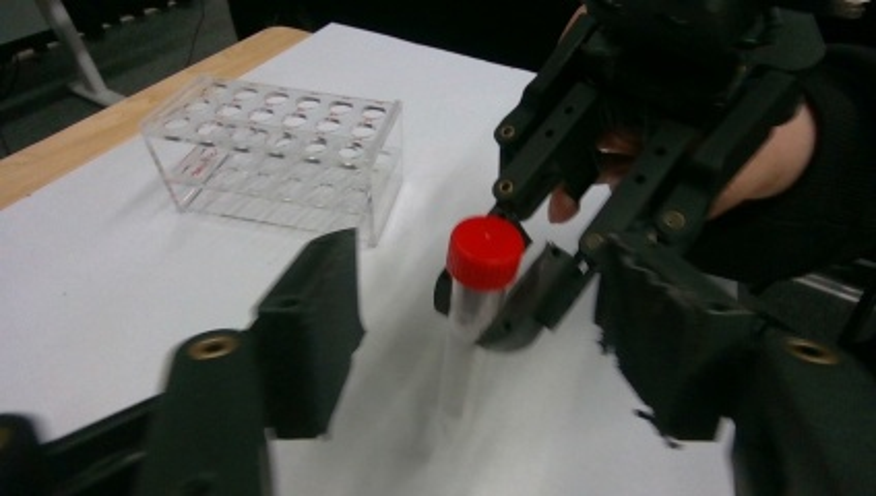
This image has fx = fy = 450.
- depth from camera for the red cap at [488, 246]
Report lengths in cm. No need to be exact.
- About 12 cm.
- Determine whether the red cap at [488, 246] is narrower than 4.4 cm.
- Yes.
